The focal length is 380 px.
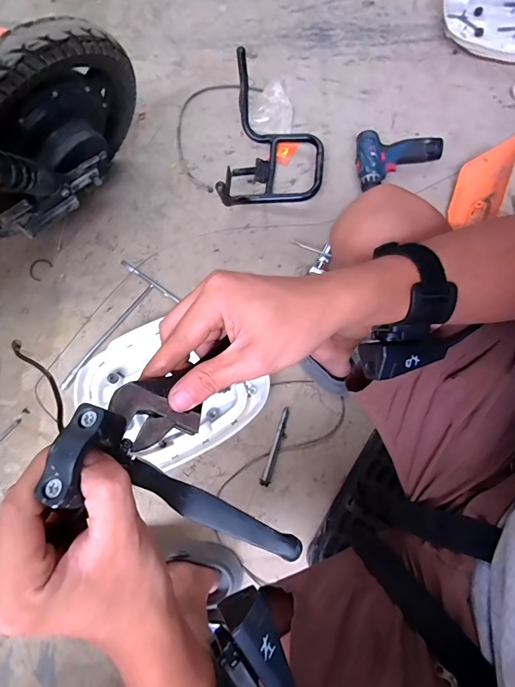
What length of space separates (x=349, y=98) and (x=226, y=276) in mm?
885

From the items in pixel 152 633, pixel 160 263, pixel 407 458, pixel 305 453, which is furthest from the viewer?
pixel 160 263

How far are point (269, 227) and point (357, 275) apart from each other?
24.10 inches

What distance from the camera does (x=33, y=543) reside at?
180 millimetres

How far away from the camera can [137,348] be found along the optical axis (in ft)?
2.471

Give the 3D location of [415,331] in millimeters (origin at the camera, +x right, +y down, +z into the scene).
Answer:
(122, -9, 292)

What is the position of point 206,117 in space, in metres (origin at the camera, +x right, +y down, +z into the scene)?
(-0.122, -0.534, 0.892)

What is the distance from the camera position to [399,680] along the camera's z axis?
31.5cm

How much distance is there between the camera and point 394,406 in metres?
0.412

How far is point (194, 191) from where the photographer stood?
855mm

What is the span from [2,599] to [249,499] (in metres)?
0.580

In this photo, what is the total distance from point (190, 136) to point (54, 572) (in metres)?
0.918

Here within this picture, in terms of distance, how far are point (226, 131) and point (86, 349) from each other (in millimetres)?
590

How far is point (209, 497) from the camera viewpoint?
0.229 meters

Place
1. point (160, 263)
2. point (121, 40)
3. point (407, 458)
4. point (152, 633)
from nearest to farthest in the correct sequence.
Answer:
point (152, 633) → point (407, 458) → point (160, 263) → point (121, 40)

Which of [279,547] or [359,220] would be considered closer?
[279,547]

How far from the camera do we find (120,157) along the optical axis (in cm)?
86.8

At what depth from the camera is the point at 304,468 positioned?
718 millimetres

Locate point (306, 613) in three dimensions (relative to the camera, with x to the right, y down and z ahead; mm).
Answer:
(48, 269, 375)

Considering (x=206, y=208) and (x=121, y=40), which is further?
(x=121, y=40)

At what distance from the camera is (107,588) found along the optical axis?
188 mm

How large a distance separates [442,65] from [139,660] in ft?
4.039

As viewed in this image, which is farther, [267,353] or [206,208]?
[206,208]
